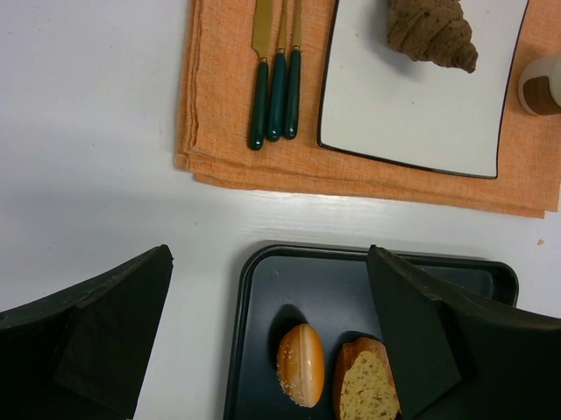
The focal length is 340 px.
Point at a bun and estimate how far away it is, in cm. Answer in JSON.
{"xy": [301, 363], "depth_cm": 32.9}
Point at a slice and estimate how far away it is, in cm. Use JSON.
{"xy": [366, 389], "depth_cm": 37.6}
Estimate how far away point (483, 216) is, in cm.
41.7
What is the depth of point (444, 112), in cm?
36.8
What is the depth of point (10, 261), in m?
0.299
